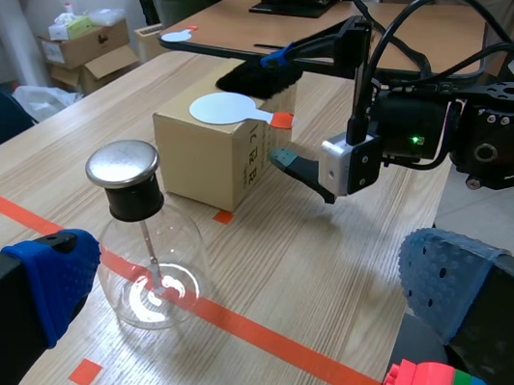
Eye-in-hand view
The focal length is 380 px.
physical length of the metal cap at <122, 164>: 5.7 cm.
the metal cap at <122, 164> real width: 4.0 cm.
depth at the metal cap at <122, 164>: 24.6 cm.
